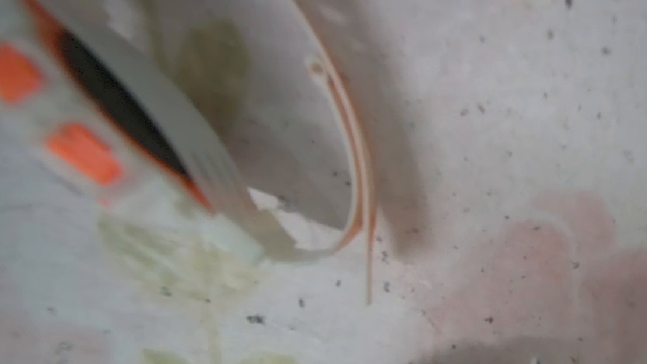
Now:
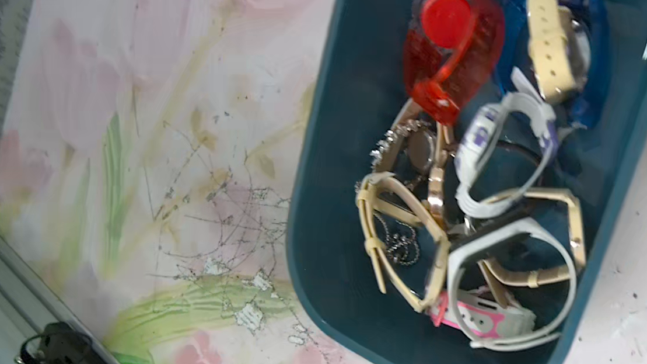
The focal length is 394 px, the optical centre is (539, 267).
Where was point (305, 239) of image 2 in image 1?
out of view
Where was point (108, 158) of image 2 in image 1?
out of view
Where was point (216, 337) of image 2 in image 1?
out of view
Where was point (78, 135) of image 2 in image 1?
out of view
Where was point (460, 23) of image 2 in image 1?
out of view
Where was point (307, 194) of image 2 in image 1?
out of view
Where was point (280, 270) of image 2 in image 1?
out of view
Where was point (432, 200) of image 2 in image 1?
out of view
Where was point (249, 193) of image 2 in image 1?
out of view
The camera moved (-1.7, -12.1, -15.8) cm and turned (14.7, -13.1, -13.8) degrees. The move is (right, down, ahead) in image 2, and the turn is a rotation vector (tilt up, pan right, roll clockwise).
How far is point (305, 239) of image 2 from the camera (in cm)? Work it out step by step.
In image 1: out of view, so can't triangulate
Depth by eye ≈ 21.9 cm
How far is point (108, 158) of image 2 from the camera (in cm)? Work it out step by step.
In image 1: out of view, so can't triangulate
Depth by eye ≈ 34.6 cm
